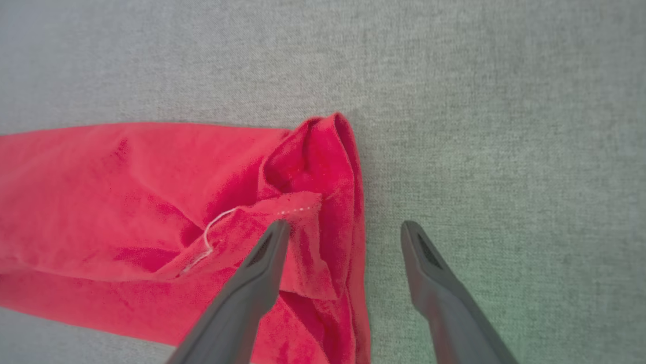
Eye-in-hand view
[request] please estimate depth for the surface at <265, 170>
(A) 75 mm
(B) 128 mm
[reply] (B)
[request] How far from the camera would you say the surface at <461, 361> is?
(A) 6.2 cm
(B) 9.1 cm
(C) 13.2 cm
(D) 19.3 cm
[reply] (A)
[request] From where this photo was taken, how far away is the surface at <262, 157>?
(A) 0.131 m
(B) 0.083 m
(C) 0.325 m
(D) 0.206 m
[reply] (A)
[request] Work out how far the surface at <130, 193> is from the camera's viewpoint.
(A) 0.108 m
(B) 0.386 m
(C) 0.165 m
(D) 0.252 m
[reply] (C)
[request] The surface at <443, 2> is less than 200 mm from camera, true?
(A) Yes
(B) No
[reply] (A)
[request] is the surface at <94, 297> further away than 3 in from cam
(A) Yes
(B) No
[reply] (A)
